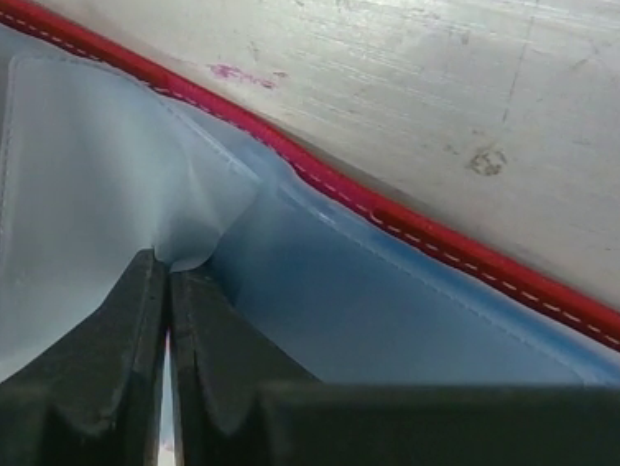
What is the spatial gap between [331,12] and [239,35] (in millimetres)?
17

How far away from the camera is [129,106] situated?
0.425ft

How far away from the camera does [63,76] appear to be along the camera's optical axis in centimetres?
13.4

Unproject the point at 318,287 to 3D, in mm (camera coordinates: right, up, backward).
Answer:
(1, -9, -129)

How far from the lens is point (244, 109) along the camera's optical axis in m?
0.122

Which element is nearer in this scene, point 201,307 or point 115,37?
point 201,307

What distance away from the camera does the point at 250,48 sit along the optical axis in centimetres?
11.5

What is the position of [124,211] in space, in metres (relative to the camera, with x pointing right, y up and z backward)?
(-0.037, 0.004, -0.139)

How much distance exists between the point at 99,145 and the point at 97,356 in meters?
0.062

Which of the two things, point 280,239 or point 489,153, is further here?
point 280,239

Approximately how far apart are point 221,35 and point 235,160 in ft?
0.072

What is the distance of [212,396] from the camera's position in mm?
74

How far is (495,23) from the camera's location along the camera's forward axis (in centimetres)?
9.7

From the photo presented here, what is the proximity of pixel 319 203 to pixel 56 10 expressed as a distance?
6.3 centimetres

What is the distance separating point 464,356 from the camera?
0.402 feet

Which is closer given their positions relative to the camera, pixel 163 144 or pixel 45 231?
pixel 163 144

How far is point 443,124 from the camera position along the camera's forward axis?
0.353 ft

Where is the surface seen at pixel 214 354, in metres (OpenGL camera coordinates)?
(-0.012, -0.015, -0.088)

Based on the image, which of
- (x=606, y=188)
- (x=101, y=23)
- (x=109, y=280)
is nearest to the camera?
(x=606, y=188)

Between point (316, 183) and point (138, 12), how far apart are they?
43 mm

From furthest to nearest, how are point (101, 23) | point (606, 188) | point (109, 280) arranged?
point (109, 280)
point (101, 23)
point (606, 188)

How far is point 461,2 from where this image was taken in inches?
3.82
